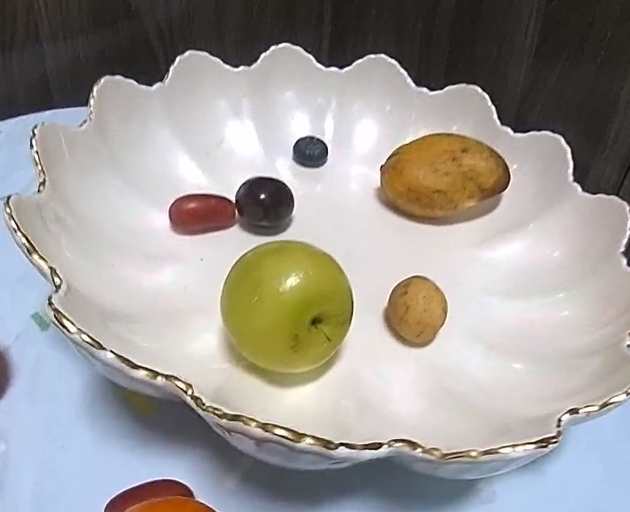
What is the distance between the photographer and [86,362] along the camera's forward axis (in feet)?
0.617

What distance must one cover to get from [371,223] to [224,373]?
0.434 ft

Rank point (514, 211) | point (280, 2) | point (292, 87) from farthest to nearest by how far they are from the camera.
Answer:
point (280, 2), point (292, 87), point (514, 211)

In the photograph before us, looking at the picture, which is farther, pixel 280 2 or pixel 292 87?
pixel 280 2

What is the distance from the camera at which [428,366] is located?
204 mm

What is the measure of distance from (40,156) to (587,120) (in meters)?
0.396

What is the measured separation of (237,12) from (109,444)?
48.7 centimetres

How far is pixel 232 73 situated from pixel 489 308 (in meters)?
0.203

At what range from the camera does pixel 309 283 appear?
169mm

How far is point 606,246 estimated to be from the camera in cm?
22.3

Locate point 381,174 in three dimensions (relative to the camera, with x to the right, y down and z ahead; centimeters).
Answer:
(3.9, -4.8, 28.4)

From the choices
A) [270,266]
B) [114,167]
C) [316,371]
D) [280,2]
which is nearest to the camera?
[270,266]

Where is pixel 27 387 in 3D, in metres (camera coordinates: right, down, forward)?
(-0.117, 0.050, 0.174)

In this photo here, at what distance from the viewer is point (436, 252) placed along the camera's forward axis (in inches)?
10.52

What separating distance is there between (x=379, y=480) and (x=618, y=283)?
14.5cm

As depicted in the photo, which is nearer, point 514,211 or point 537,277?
point 537,277

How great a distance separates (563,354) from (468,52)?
1.148ft

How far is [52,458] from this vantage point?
0.500 feet

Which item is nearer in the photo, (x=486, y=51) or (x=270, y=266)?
(x=270, y=266)

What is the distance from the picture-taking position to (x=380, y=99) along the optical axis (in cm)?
31.9

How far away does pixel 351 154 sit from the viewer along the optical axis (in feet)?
1.037

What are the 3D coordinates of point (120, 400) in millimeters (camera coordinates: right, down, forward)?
(-75, 55, 176)

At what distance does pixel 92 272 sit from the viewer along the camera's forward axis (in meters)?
0.183
